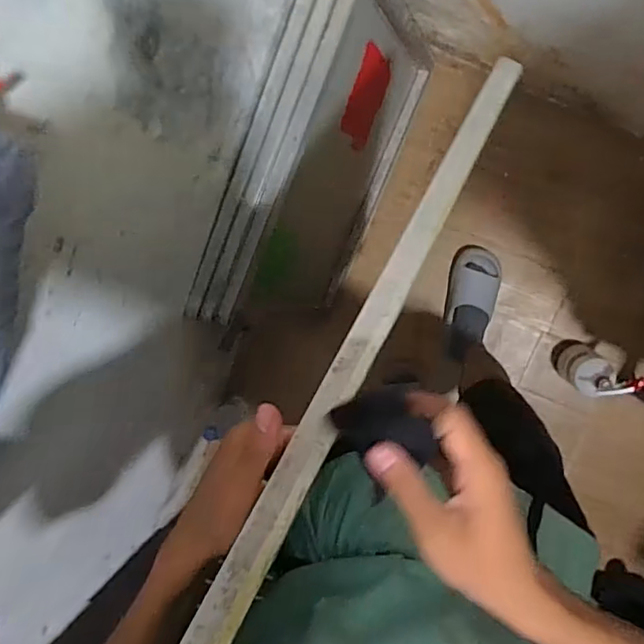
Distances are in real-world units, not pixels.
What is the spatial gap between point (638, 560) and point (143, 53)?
1.535m

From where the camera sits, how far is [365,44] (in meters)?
1.062

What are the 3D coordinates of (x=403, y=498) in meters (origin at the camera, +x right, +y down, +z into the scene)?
(0.050, 0.107, 0.333)

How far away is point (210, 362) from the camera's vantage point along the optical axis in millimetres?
1277

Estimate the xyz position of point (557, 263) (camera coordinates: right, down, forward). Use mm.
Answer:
(590, -144, 1357)

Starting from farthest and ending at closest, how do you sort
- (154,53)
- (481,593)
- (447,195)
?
(154,53)
(447,195)
(481,593)

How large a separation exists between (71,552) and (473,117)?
959mm

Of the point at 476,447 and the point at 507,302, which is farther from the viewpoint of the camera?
the point at 507,302

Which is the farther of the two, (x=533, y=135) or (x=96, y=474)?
(x=533, y=135)

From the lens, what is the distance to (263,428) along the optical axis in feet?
1.086

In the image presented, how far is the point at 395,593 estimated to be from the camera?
15.94 inches

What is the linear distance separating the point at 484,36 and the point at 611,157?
1.361 feet

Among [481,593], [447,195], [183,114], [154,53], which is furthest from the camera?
[183,114]

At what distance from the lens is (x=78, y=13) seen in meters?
0.539

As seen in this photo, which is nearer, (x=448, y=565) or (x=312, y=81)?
(x=448, y=565)

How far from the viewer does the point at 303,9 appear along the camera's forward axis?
0.942 metres

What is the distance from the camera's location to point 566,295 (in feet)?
4.460

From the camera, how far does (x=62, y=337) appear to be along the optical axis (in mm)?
718

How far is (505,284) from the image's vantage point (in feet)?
4.500

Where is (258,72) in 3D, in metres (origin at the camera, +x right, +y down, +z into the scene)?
(-0.097, -0.404, 0.945)

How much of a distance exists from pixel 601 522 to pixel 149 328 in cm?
121.2

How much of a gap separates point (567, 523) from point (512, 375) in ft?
2.868

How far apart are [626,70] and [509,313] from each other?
57.9 centimetres
